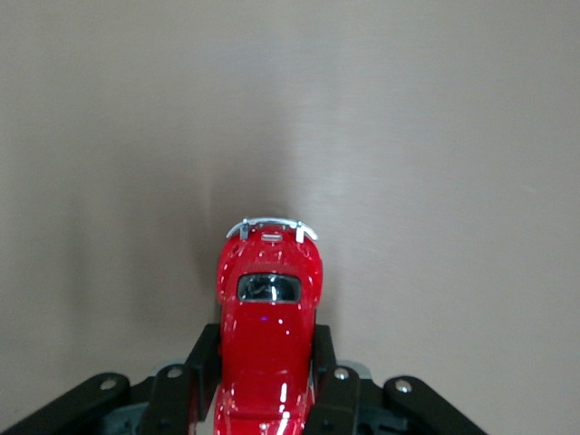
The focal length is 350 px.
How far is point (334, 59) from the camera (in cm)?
17.5
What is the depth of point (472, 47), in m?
0.181
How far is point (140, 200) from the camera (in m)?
0.172
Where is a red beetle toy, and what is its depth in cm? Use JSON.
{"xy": [267, 335], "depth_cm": 13.0}
